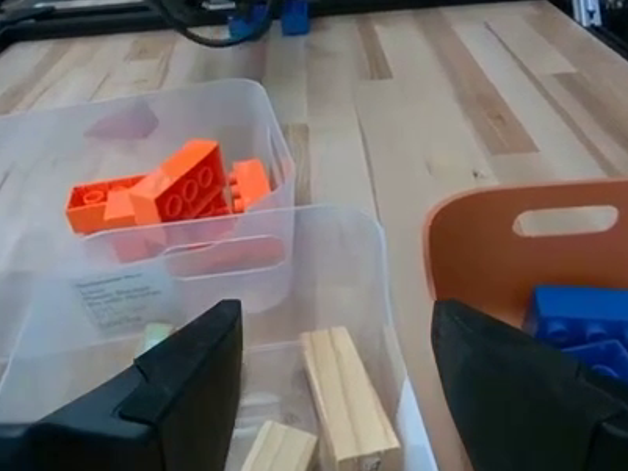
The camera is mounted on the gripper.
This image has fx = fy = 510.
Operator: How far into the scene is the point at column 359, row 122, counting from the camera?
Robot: 17.5 inches
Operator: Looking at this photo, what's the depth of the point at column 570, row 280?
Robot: 10.0 inches
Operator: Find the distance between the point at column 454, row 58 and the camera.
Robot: 21.3 inches
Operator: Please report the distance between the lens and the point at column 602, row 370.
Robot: 8.5 inches
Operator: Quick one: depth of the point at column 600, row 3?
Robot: 23.7 inches
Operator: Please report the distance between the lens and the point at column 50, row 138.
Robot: 12.9 inches
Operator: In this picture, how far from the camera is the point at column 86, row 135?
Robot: 13.2 inches
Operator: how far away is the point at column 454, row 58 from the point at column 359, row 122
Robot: 6.7 inches
